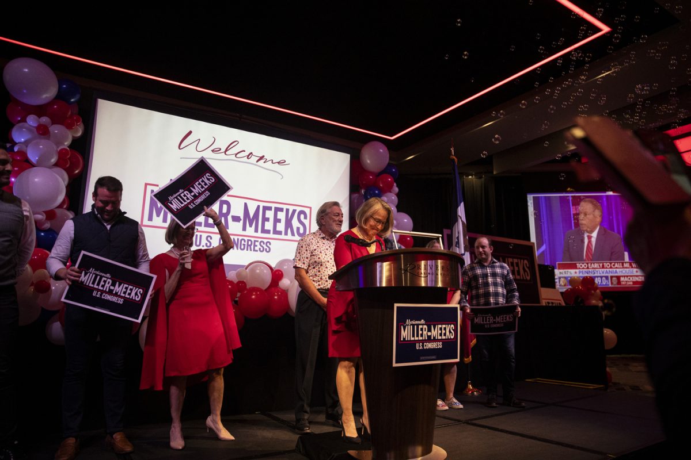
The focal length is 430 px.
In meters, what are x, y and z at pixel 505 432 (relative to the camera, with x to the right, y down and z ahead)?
(1.13, 1.42, 3.01)

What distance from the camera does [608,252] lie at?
9.37m

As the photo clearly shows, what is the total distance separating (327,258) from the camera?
3461mm

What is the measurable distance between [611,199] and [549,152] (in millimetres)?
2556

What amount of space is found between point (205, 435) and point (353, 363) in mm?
1270

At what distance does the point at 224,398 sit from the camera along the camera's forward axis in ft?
11.7

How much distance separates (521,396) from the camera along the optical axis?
14.9 feet

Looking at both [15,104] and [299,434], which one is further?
[15,104]

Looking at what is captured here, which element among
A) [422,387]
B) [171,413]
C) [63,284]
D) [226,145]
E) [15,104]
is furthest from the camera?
[226,145]

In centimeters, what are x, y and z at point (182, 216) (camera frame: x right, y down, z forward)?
(-105, -9, 275)

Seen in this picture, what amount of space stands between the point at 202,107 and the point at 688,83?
6863mm

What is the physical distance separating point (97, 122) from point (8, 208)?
101 inches

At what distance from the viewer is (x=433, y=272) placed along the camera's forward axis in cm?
193

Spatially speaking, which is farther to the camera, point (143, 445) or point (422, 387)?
point (143, 445)

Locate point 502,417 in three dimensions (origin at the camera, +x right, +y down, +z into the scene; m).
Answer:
(1.29, 1.54, 3.51)

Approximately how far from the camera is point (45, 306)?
3.06 m

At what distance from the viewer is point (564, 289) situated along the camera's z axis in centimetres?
926

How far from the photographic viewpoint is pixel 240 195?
5355 millimetres

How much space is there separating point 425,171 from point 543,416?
7.03m

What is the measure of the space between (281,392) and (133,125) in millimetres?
3378

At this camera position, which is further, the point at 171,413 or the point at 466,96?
the point at 466,96

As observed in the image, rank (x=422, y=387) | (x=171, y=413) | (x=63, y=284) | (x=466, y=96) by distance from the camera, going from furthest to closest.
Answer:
1. (x=466, y=96)
2. (x=63, y=284)
3. (x=171, y=413)
4. (x=422, y=387)

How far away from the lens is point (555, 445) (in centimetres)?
266
